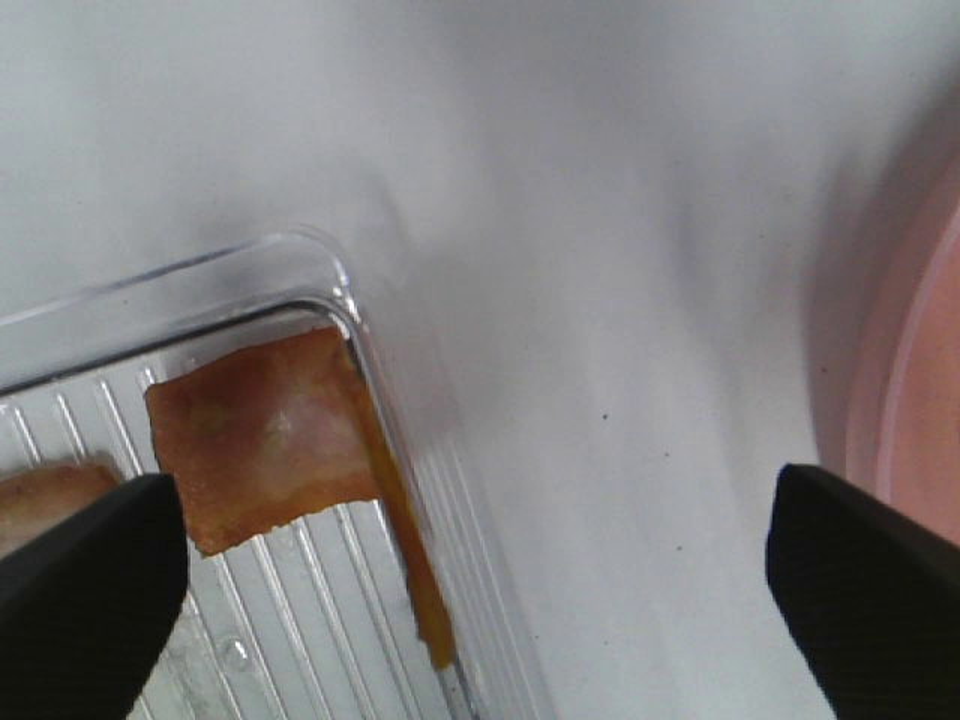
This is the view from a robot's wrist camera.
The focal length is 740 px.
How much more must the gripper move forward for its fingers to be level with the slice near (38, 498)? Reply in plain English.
Along where the gripper points, the separation between its tips and the slice near (38, 498) is 51mm.
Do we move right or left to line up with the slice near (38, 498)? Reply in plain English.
To reach the slice near (38, 498), the hand has to go left.
